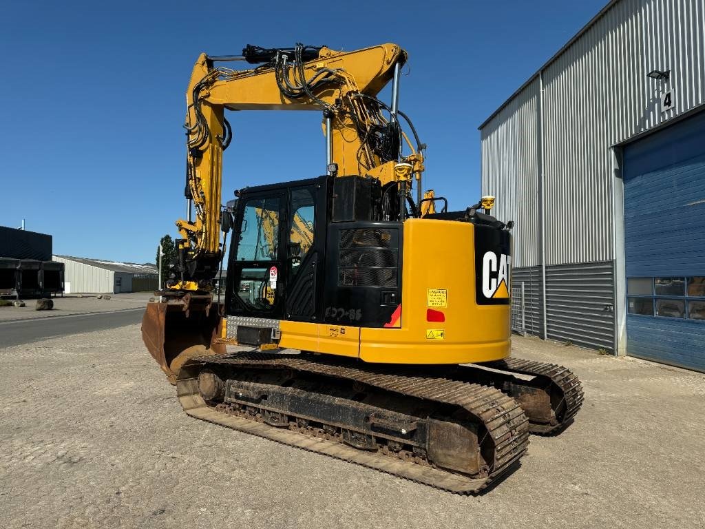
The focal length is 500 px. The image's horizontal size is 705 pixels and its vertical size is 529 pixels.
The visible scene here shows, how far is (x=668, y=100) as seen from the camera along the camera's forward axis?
36.0ft

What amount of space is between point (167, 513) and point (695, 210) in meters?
11.2

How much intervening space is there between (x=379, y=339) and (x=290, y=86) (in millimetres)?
4617

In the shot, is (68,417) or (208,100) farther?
(208,100)

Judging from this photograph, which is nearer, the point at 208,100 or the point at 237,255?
the point at 237,255

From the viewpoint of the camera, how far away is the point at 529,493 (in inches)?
177

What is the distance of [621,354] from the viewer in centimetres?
1254

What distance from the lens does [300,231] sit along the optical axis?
5.87 m

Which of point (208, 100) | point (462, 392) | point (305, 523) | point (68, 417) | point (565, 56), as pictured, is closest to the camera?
point (305, 523)

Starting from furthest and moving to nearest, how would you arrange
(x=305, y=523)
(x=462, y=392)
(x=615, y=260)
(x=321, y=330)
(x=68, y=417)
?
1. (x=615, y=260)
2. (x=68, y=417)
3. (x=321, y=330)
4. (x=462, y=392)
5. (x=305, y=523)

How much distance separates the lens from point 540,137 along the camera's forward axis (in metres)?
16.5

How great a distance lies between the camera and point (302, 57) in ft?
26.1

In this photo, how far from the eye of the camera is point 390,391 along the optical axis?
16.4ft

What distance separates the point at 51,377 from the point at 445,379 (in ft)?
25.4

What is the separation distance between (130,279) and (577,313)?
64670mm

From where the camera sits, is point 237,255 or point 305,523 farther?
point 237,255

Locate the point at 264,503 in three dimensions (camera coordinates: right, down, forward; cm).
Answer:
(-73, 198, 416)

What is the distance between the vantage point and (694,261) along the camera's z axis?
1046cm

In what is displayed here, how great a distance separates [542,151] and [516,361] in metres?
11.7

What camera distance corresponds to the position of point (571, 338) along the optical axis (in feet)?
48.1

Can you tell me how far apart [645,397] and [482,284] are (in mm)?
5031

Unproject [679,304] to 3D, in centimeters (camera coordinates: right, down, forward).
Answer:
(709, 87, 1089)

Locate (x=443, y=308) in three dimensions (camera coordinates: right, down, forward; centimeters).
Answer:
(92, 45, 511)
